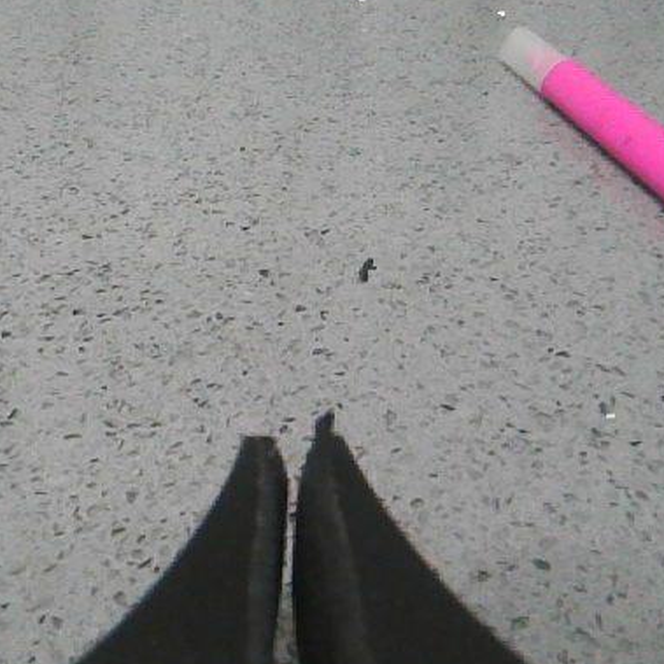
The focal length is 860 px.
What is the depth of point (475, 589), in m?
0.154
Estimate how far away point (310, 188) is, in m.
0.268
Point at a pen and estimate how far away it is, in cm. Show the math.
Location: (626, 135)
Edges: (608, 153), (642, 111)
Size in the image = √((642 − 608)² + (153 − 111)²) = 54 px
True size ≈ 1.6 cm
Depth = focal length × true size / size in the image = 860 × 1.6 / 54 = 25.5 cm
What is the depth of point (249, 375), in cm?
19.9
